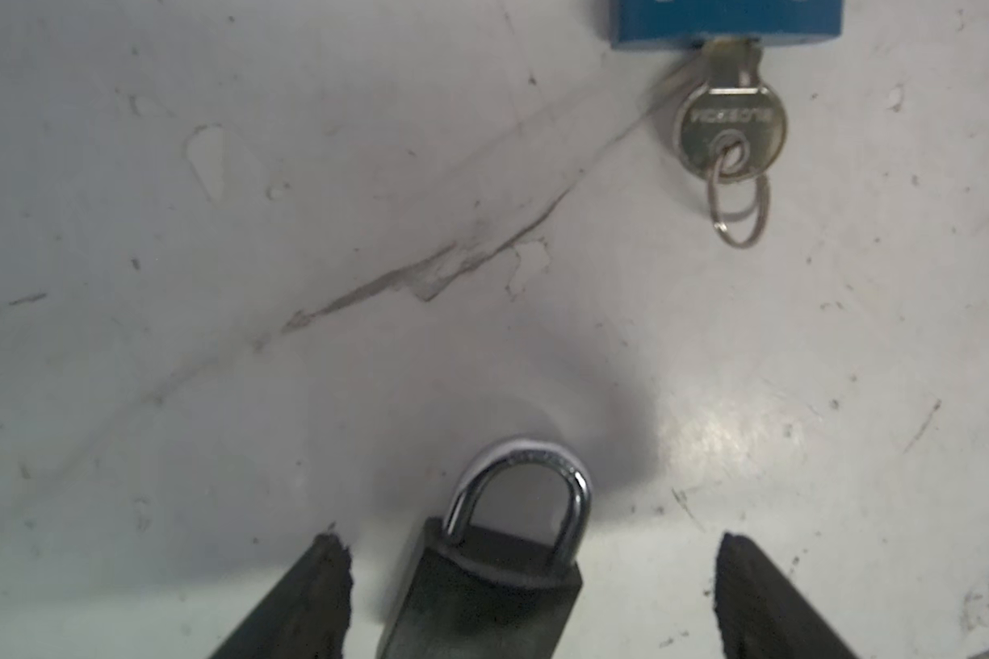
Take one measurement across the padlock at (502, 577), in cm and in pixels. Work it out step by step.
Actual size ≈ 3.1 cm
Edges: (419, 546), (573, 604)
Apparent size = √((573 − 419)² + (604 − 546)²) = 165 px
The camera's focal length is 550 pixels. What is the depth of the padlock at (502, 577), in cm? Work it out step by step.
Depth = focal length × actual size ÷ apparent size = 550 × 3.1 ÷ 165 = 10.3 cm
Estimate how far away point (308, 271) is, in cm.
9.5
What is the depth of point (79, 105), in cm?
8.5
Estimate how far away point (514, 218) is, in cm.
9.8
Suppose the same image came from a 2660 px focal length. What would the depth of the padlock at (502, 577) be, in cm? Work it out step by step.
Depth = focal length × actual size ÷ apparent size = 2660 × 3.1 ÷ 165 = 50.0 cm
